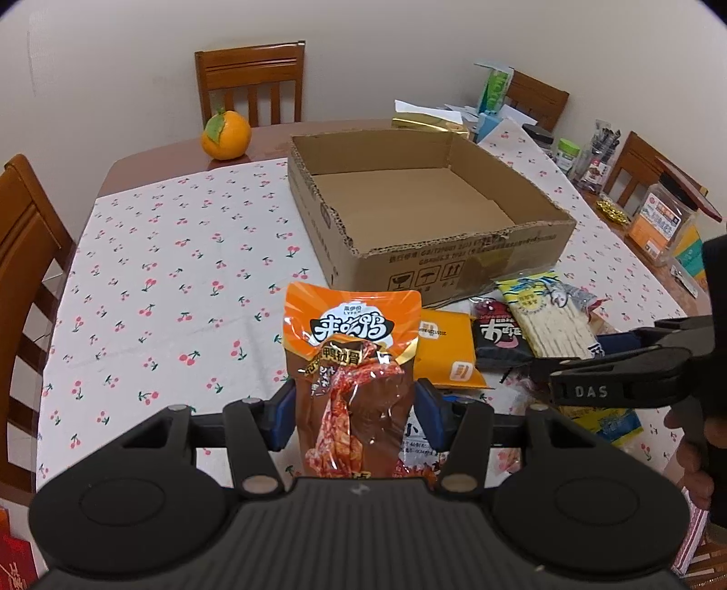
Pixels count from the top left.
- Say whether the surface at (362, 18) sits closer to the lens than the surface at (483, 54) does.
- Yes.
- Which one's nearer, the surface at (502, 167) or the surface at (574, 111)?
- The surface at (502, 167).
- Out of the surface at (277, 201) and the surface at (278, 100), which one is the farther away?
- The surface at (278, 100).
